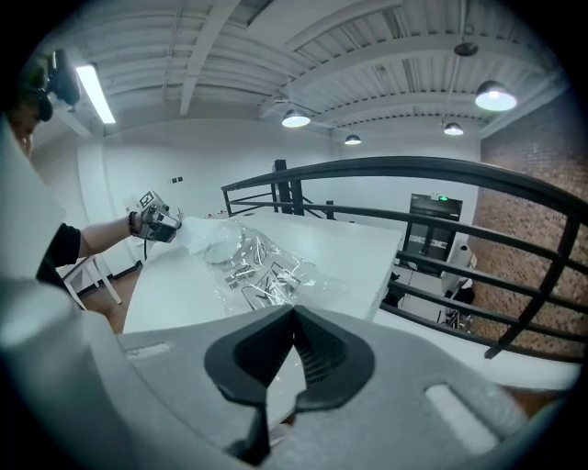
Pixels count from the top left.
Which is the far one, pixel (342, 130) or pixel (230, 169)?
Pixel (342, 130)

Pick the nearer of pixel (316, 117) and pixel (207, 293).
Pixel (207, 293)

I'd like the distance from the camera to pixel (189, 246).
0.33 meters

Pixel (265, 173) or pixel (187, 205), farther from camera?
Pixel (265, 173)

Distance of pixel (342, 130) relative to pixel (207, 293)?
7.00 meters

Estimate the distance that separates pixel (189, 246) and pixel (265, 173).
3.84 meters

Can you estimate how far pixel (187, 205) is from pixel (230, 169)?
1.30 meters

